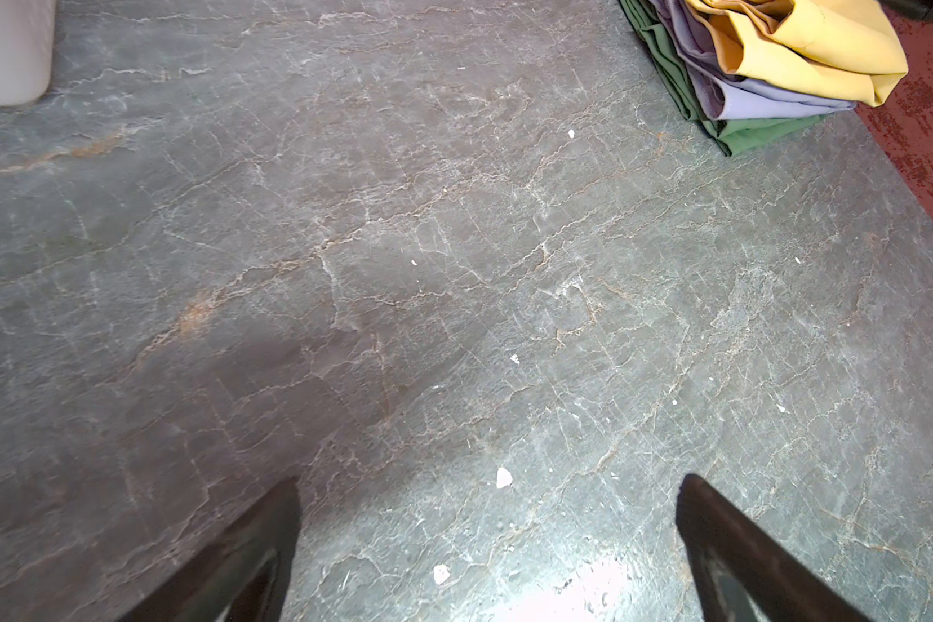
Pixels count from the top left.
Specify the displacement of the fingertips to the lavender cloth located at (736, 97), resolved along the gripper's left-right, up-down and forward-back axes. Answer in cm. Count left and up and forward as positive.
-21.4, 7.3, 29.9

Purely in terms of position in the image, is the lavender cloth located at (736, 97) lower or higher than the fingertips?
higher

